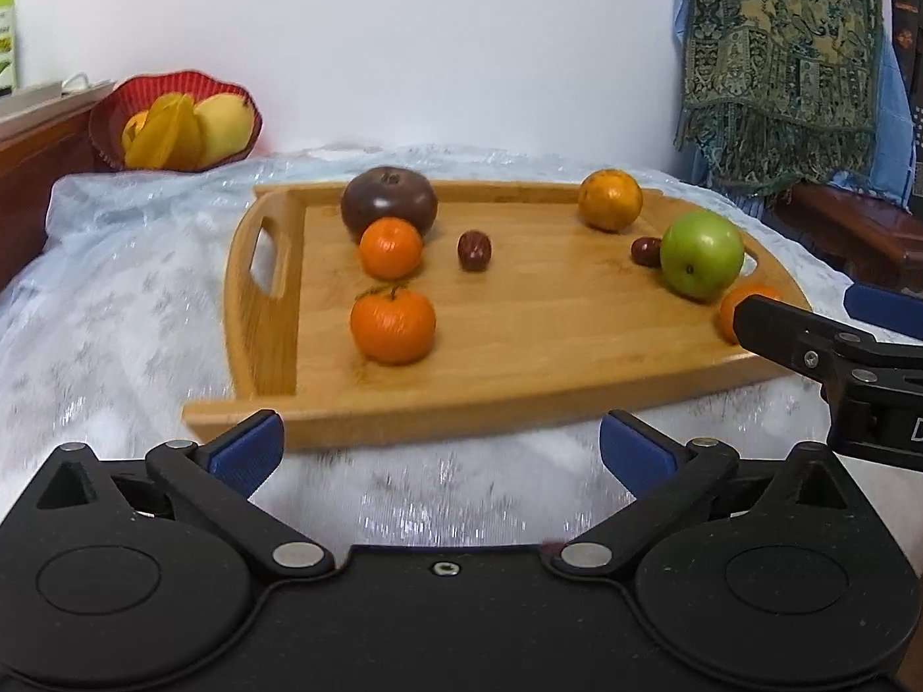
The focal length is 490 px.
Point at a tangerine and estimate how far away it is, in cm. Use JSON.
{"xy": [390, 322], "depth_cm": 21.3}
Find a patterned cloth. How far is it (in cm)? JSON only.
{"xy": [785, 22], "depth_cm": 62.6}
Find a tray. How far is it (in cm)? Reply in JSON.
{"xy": [566, 332], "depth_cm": 26.0}
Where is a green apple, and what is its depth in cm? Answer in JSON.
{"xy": [702, 251], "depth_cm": 27.3}
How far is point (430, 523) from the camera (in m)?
0.167
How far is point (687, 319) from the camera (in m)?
0.280
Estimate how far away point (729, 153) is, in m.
0.656
